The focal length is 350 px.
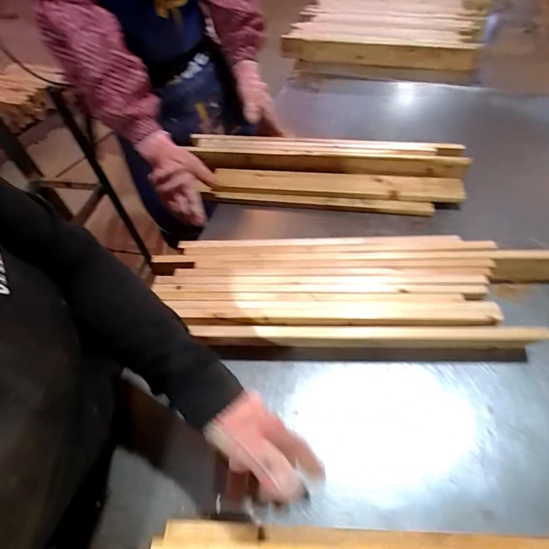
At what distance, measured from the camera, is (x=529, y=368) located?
0.484m

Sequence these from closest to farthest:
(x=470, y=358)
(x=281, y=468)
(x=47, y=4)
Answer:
1. (x=281, y=468)
2. (x=470, y=358)
3. (x=47, y=4)

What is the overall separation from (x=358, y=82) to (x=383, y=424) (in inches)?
33.51

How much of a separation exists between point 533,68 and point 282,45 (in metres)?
0.722

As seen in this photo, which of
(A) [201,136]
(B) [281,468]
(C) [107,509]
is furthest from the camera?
(A) [201,136]

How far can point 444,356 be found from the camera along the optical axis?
1.640 feet

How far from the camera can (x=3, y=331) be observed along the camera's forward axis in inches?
6.95

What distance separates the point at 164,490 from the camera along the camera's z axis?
16.67 inches

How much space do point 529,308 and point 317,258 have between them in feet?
1.097

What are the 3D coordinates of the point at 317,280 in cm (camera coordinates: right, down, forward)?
(6.5, 1.0, 52.5)

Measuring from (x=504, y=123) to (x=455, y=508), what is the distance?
88.6cm

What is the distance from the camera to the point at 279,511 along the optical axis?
1.325 ft

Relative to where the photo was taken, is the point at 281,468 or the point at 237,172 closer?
the point at 281,468

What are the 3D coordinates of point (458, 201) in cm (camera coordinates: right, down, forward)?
(34.8, -13.8, 65.7)

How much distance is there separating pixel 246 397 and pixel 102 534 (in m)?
0.256

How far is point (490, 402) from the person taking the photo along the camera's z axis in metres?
0.464

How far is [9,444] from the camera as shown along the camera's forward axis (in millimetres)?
169

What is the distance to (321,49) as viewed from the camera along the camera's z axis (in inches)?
40.86

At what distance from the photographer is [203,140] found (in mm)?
753

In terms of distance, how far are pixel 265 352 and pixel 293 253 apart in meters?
0.161

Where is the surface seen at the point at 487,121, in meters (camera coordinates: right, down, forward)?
(0.544, -0.391, 0.886)

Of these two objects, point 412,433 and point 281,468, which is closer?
point 281,468
